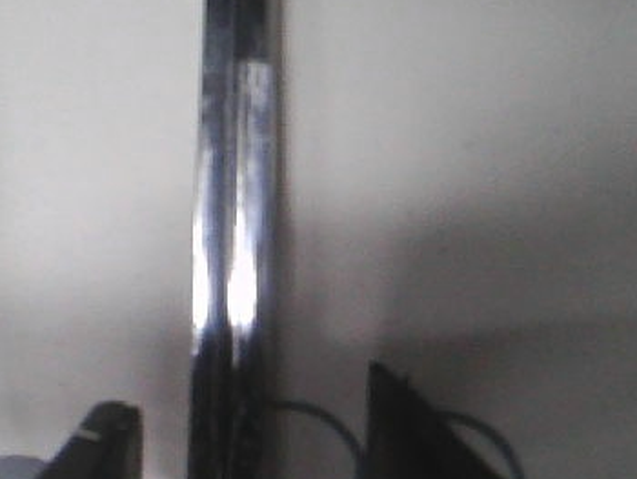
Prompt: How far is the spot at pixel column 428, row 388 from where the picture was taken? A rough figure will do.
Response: Depth: 13 centimetres.

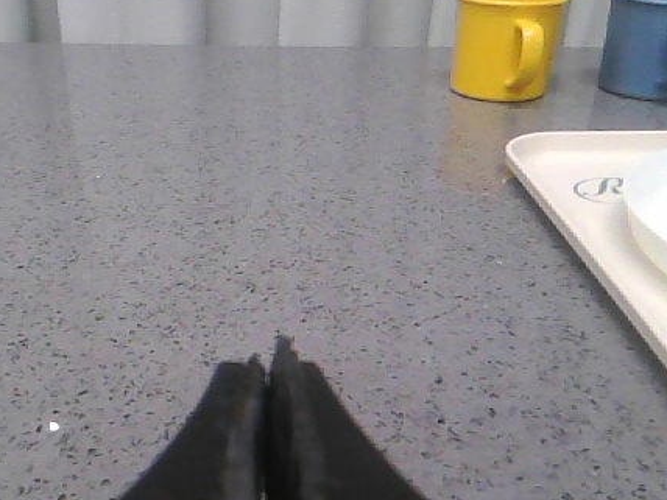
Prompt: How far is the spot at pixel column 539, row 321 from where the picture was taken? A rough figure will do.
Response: Depth: 29 centimetres.

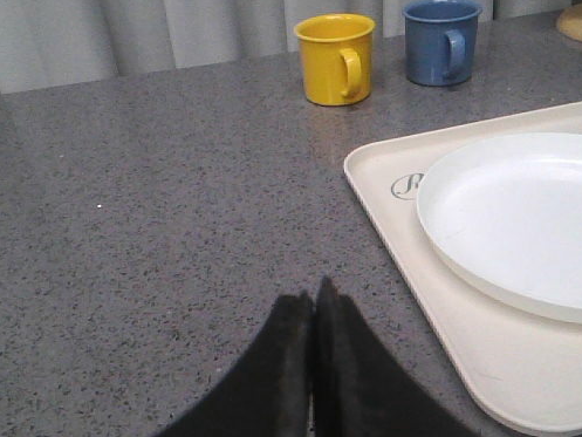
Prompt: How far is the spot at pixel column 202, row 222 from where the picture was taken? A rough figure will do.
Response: Depth: 42 centimetres.

